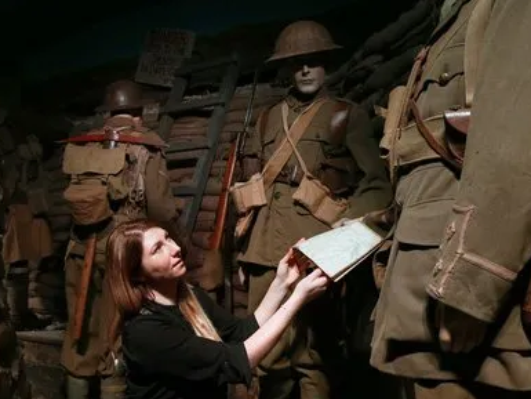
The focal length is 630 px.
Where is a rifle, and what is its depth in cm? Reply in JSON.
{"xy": [231, 171], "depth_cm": 260.8}
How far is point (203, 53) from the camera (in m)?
3.586
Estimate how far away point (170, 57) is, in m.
3.616
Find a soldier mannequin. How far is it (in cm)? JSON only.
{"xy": [294, 220], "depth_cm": 215.7}
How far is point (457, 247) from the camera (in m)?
1.149
